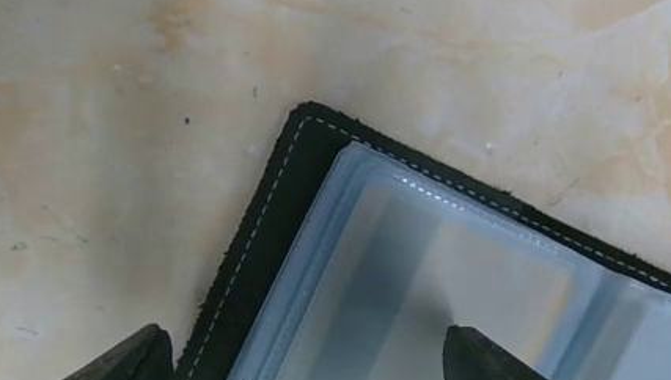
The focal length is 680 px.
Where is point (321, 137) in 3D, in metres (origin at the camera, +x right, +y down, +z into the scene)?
(-0.003, -0.012, 0.154)

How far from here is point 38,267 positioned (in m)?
0.155

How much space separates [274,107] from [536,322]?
79mm

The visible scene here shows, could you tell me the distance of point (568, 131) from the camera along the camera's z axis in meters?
0.164

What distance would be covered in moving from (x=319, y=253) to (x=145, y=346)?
4.5 cm

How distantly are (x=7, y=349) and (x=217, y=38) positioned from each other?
0.087 metres

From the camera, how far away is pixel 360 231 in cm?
15.3

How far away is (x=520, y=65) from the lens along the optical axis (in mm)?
162

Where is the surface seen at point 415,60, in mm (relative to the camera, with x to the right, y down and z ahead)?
(18, -30, 160)

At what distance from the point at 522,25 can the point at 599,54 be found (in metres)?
0.020

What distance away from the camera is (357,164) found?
0.151m

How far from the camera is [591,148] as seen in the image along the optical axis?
0.164 meters

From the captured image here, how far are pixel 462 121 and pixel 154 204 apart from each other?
7.4cm

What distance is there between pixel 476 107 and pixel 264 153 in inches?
2.00

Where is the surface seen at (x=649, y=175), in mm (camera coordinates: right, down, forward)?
(76, -3, 166)

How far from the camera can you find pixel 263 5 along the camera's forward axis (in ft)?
0.511

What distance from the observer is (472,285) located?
15.6cm

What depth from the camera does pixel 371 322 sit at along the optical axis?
0.156 meters
